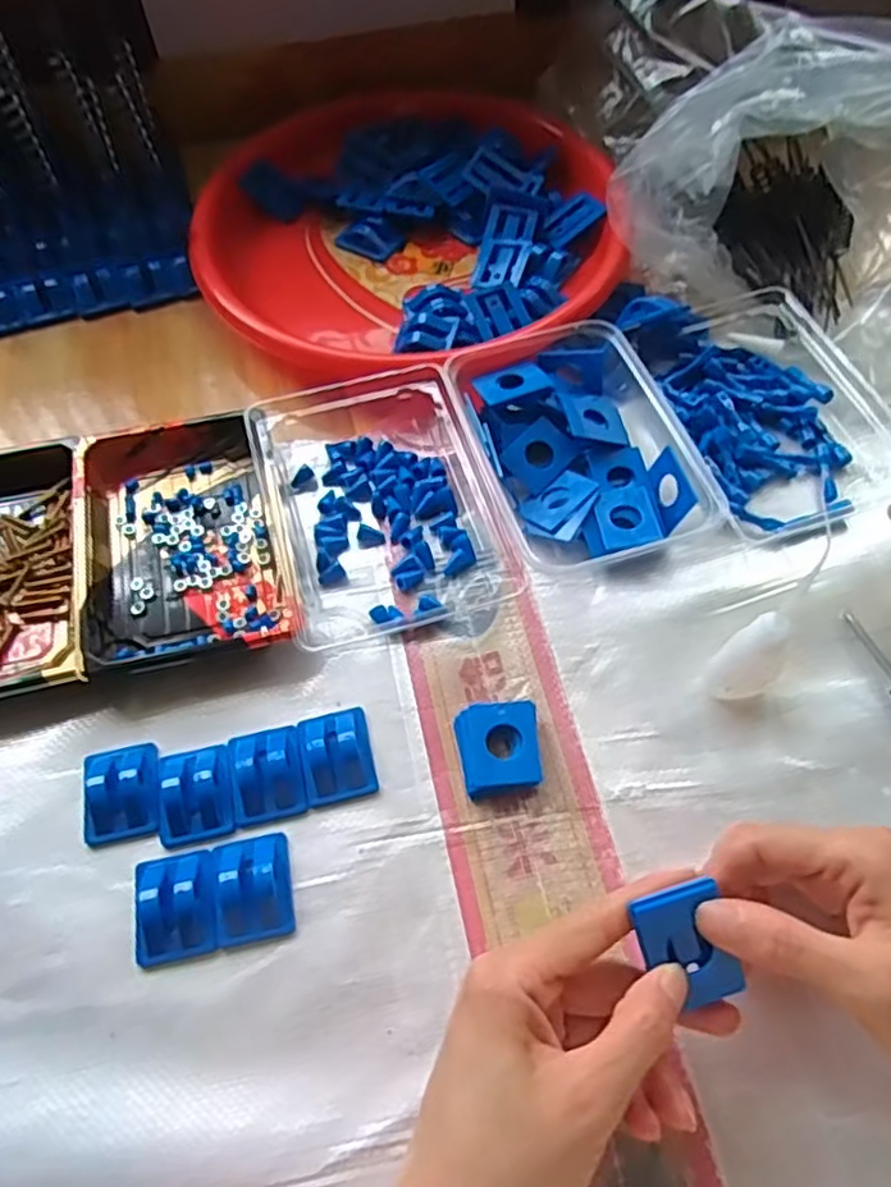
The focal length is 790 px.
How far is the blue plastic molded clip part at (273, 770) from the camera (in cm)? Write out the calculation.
Edge pixels: (261, 731), (275, 821)
True size: about 4.4 cm
Apparent size = sqrt((275 - 261)^2 + (821 - 731)^2) = 91 px
Distance from the camera = focal length * true size / apparent size = 790 * 4.4 / 91 = 38.2 cm
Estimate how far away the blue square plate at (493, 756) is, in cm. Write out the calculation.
Edge pixels: (492, 702), (510, 793)
True size: about 4.5 cm
Apparent size = sqrt((510 - 492)^2 + (793 - 702)^2) = 93 px
Distance from the camera = focal length * true size / apparent size = 790 * 4.5 / 93 = 38.2 cm
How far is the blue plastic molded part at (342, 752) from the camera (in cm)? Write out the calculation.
Edge pixels: (328, 714), (345, 802)
True size: about 4.4 cm
Apparent size = sqrt((345 - 328)^2 + (802 - 714)^2) = 90 px
Distance from the camera = focal length * true size / apparent size = 790 * 4.4 / 90 = 38.6 cm
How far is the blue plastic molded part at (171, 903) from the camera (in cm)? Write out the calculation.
Edge pixels: (176, 855), (175, 964)
True size: about 4.8 cm
Apparent size = sqrt((176 - 175)^2 + (964 - 855)^2) = 109 px
Distance from the camera = focal length * true size / apparent size = 790 * 4.8 / 109 = 34.8 cm
